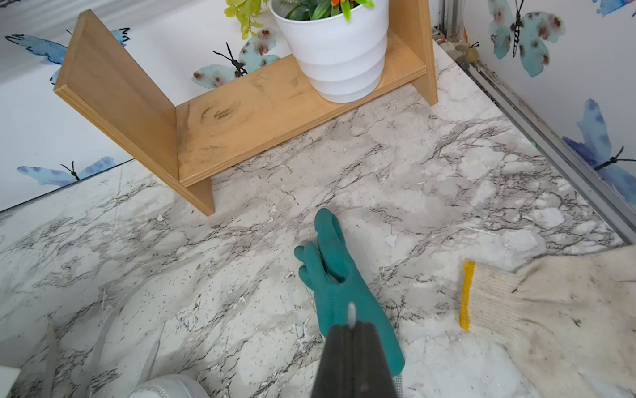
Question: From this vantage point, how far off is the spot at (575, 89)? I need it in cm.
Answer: That's 34.0 cm.

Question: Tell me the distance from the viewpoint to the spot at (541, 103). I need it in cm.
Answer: Estimated at 40.3 cm.

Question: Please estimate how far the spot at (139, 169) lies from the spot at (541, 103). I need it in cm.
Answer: Around 64.8 cm, point to point.

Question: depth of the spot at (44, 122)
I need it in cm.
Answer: About 50.3 cm.

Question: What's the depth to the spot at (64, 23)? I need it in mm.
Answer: Estimated at 412 mm.

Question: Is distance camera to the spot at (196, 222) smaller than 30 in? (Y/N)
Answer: Y

